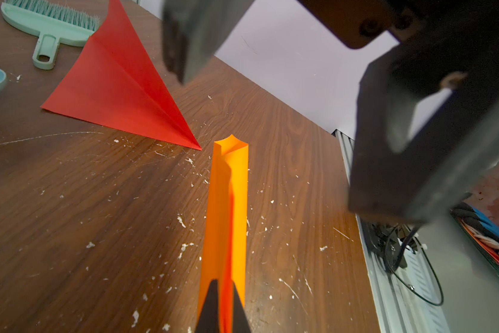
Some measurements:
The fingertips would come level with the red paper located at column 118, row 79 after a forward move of 26.7 centimetres.
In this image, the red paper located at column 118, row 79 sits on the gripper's left.
